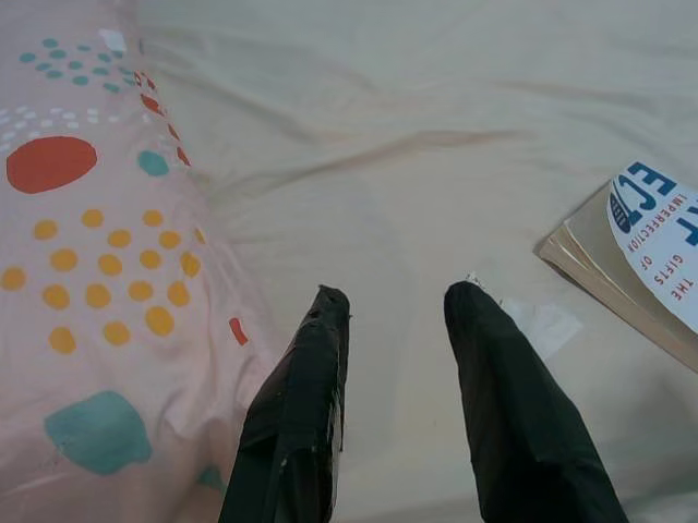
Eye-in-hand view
From where the picture was taken, the point at (521, 265) is about 393 mm away.
From where the picture was taken, the point at (339, 320) is about 95 mm away.
From the look of it, the point at (52, 71) is 389 mm from the camera.
Given the point at (682, 145) and the book located at (644, 263), the farther one from the lens is the point at (682, 145).
The camera is separated from the point at (327, 193) by 459 mm.
